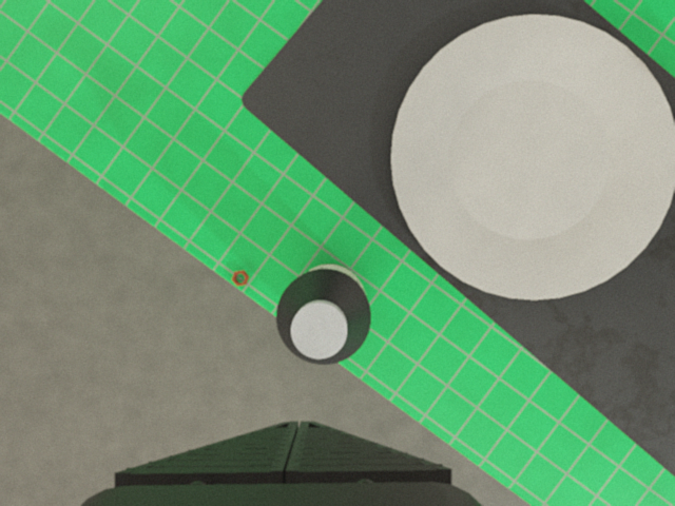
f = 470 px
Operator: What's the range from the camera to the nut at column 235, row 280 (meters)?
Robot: about 0.413 m
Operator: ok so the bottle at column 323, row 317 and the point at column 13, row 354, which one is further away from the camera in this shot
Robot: the point at column 13, row 354
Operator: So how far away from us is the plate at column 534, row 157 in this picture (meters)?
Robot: about 0.407 m
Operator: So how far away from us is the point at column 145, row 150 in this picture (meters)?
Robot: about 0.419 m
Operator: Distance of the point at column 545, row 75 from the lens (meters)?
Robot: about 0.405 m
